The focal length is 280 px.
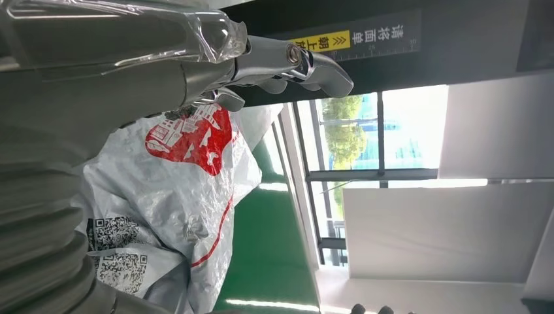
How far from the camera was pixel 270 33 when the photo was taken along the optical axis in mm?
370

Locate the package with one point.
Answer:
[176,197]
